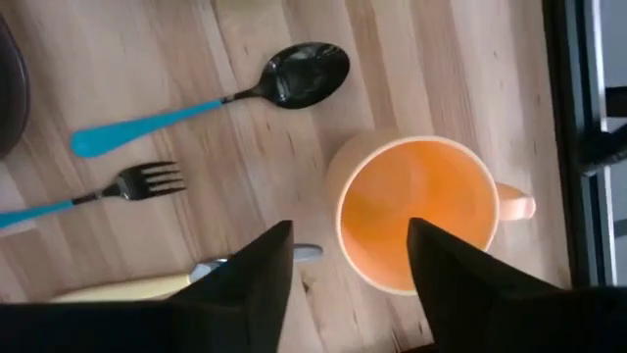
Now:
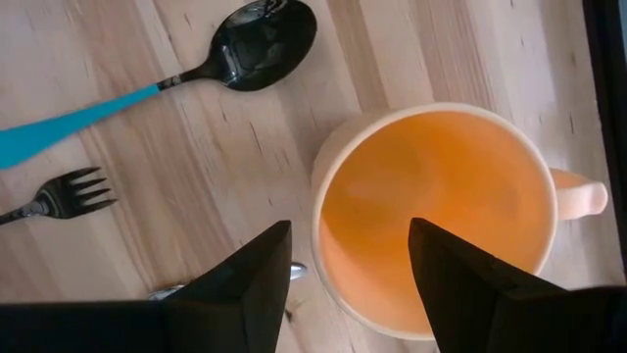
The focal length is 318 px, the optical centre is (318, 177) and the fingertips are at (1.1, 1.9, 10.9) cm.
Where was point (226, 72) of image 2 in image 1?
[277, 94]
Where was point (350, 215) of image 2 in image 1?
[360, 208]
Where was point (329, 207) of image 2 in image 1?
[347, 204]
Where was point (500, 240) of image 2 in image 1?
[463, 231]
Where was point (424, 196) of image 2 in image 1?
[414, 199]
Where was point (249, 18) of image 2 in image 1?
[302, 56]
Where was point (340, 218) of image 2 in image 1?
[352, 211]
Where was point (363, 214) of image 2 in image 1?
[371, 208]
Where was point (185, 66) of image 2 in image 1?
[241, 86]
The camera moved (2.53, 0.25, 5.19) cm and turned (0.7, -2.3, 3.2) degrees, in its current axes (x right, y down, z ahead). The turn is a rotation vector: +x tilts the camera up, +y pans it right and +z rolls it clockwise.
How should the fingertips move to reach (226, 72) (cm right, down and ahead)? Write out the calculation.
Same point in image 1: (277, 94)
Lens distortion: small
Without the rotation = (277, 94) rotated by (-0.7, 2.3, -3.2) degrees = (286, 101)
Shift in x = 286 − 226 = 60 px
Pixels from centre = 286 − 318 = -32 px
Depth = (focal length × move right − pixels from centre × move ahead) ÷ shift = (318 × 2.53 − (-32) × 5.19) ÷ 60 = (804.54 − (-166.08)) ÷ 60 = 970.62 ÷ 60 = 16.2 cm
Right of the camera = (x − centre x) × depth ÷ focal length = (226 − 318) × 16.2 ÷ 318 = -4.7 cm
Down from the camera = (y − centre y) × depth ÷ focal length = (72 − 177) × 16.2 ÷ 318 = -5.3 cm
From the fingertips = (right, down, depth) − fingertips = (-4.7, -5.3, 16.2) − (1.1, 1.9, 10.9) = (-5.8, -7.2, 5.3) cm
Between the fingers? no
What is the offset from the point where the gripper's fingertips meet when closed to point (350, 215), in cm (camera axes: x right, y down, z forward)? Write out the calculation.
Same point in image 1: (360, 208)
Lens distortion: small
Without the rotation = (360, 208) rotated by (-0.7, 2.3, -3.2) degrees = (375, 209)
Shift in x = 375 − 350 = 25 px
Pixels from centre = 375 − 318 = 57 px
Depth = (focal length × move right − pixels from centre × move ahead) ÷ shift = (318 × 2.53 − 57 × 5.19) ÷ 25 = (804.54 − 295.83) ÷ 25 = 508.71 ÷ 25 = 20.3 cm
Right of the camera = (x − centre x) × depth ÷ focal length = (350 − 318) × 20.3 ÷ 318 = 2.0 cm
Down from the camera = (y − centre y) × depth ÷ focal length = (215 − 177) × 20.3 ÷ 318 = 2.4 cm
From the fingertips = (right, down, depth) − fingertips = (2.0, 2.4, 20.3) − (1.1, 1.9, 10.9) = (0.9, 0.5, 9.4) cm
Between the fingers? no
